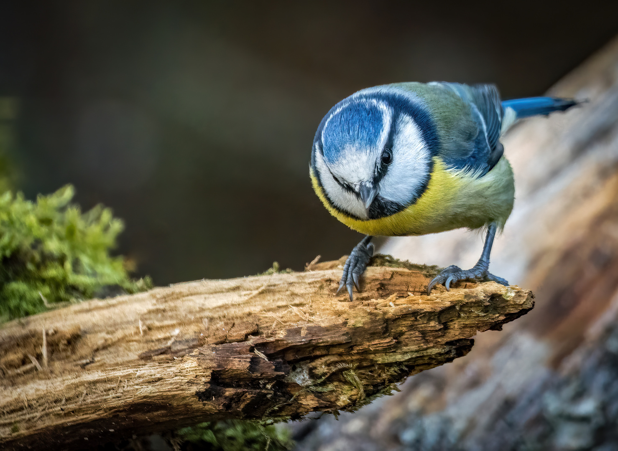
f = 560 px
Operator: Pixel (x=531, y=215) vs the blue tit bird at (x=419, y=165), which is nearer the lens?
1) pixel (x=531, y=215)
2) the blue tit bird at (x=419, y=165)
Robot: 2
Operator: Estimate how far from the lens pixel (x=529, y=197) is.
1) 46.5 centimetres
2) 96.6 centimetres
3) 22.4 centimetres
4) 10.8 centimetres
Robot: 3
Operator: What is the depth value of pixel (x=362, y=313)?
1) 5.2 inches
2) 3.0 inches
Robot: 1
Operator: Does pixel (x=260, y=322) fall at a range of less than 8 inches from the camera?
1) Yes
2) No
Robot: 1
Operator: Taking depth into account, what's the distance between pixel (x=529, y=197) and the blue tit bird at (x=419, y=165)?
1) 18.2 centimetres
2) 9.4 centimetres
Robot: 2
